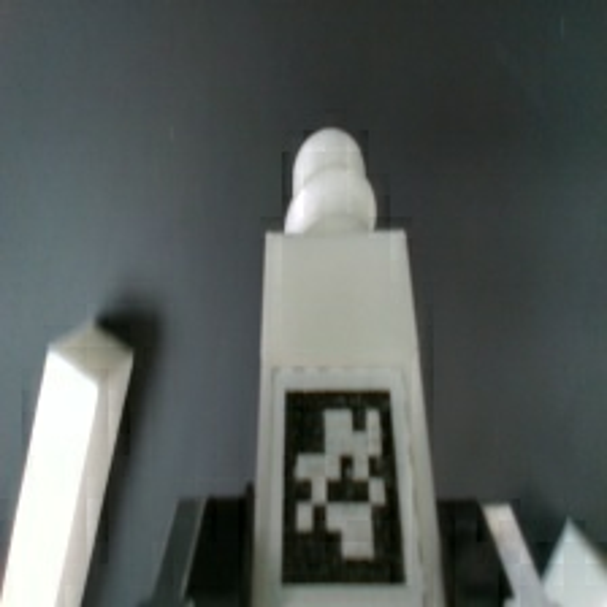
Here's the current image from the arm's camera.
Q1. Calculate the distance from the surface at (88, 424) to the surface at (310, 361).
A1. about 12.1 cm

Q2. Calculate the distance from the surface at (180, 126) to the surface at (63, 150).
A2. about 5.0 cm

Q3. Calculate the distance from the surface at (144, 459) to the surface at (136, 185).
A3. about 7.0 cm

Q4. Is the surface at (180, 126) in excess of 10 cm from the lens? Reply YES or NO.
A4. YES

